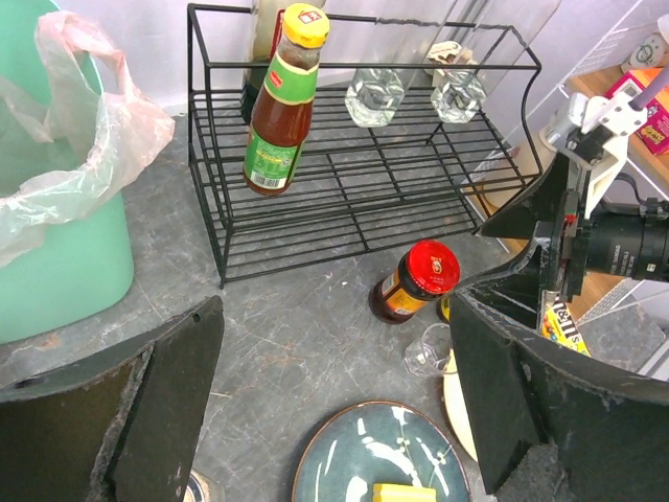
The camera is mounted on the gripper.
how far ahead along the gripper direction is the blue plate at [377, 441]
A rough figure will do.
0.06 m

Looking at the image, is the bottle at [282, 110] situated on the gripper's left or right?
left

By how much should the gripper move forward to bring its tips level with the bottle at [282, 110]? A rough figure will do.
0.22 m

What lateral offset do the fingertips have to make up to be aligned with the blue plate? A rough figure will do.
0.05 m right

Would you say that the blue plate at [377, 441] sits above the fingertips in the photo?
no

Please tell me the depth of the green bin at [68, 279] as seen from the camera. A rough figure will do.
0.36 m

